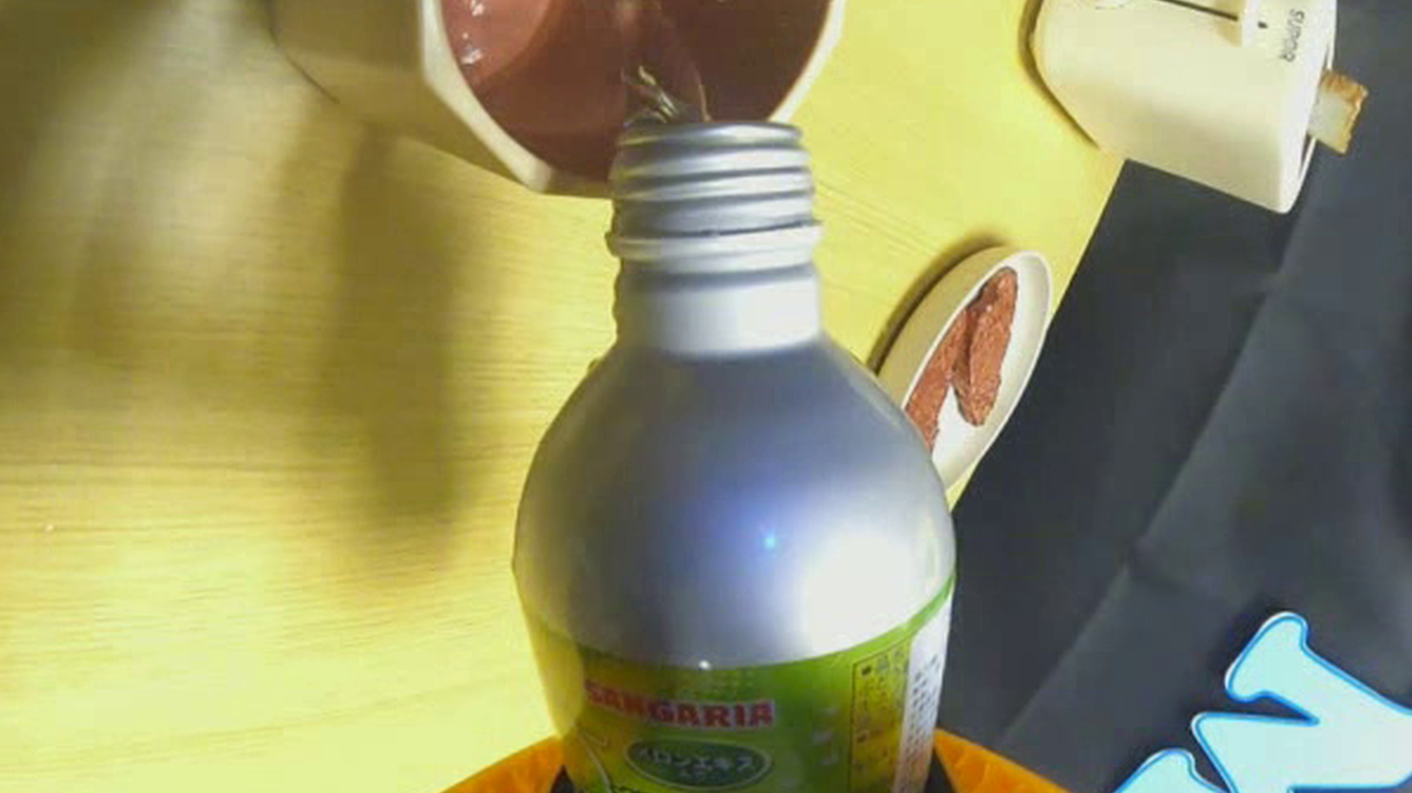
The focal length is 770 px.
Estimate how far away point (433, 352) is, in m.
0.24
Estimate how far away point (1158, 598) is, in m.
0.66
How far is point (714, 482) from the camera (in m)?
0.09
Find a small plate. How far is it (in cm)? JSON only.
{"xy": [962, 437], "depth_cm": 55.6}
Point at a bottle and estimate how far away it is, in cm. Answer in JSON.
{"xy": [730, 515], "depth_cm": 8.6}
